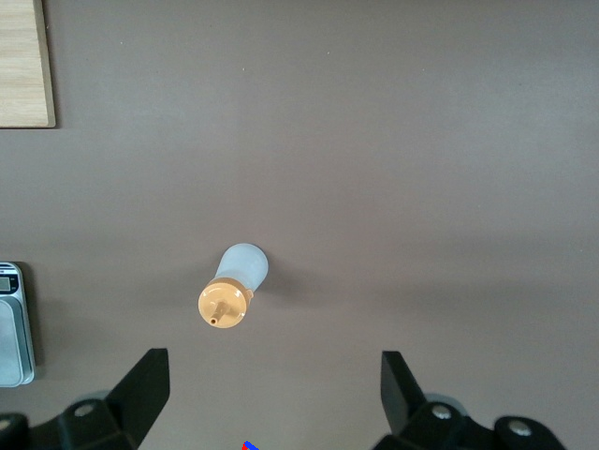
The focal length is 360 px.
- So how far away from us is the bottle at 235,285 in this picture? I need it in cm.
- 39.3 centimeters
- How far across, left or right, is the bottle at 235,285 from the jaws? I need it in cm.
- 5.9 centimeters left
